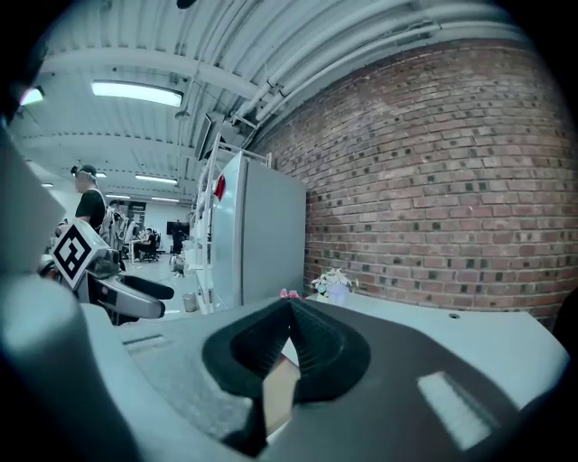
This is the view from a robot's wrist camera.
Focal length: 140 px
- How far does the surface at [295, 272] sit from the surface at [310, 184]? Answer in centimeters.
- approx. 71.1 cm
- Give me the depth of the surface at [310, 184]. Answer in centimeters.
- approx. 109.5 cm
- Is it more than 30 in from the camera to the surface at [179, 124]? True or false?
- true
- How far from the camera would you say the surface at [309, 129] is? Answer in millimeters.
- approx. 1121 mm
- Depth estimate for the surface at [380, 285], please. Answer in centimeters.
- approx. 66.4 cm
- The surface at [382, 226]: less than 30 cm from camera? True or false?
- false
